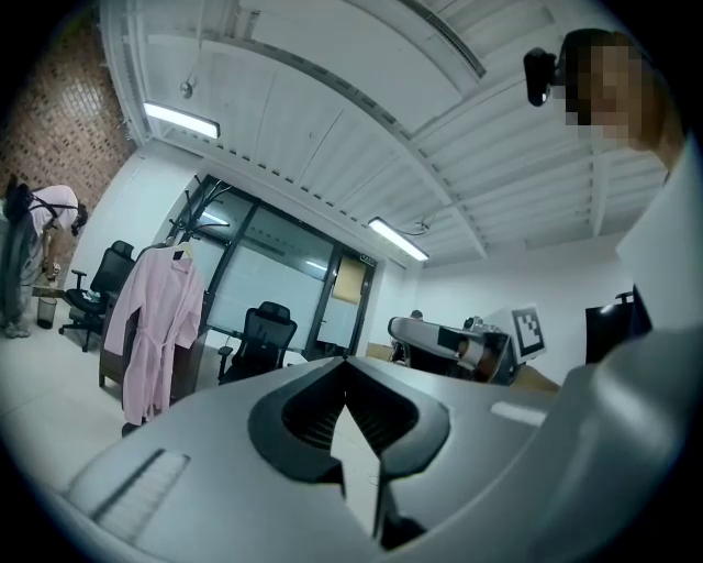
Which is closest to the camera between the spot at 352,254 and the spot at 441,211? The spot at 441,211.
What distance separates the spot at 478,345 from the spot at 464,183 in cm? 218 cm.
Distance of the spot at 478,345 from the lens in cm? 13 cm.
